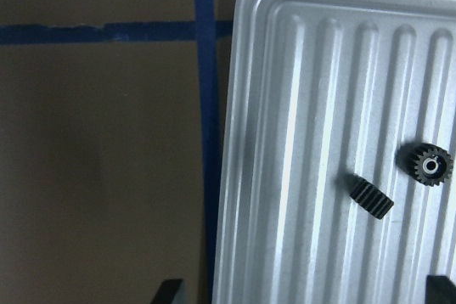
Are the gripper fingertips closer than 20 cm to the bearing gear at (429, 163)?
Yes
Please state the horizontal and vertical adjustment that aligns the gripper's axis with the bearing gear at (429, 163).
Right 7.3 cm / up 4.1 cm
